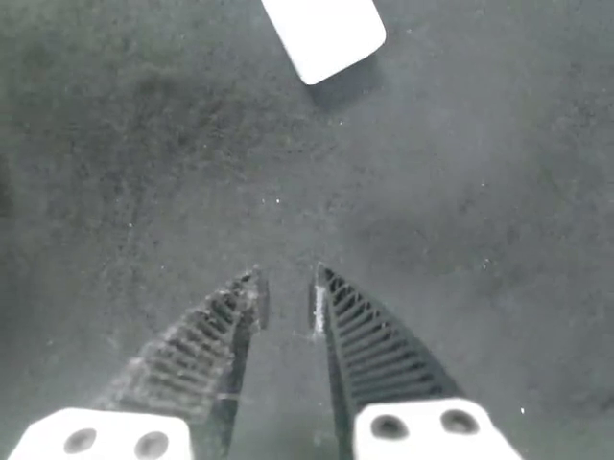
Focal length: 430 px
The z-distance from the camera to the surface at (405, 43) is 168 millimeters.
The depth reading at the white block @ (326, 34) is 147 millimeters.
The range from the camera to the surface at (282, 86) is 168 millimeters.
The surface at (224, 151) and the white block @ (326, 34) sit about 58 millimeters from each other.
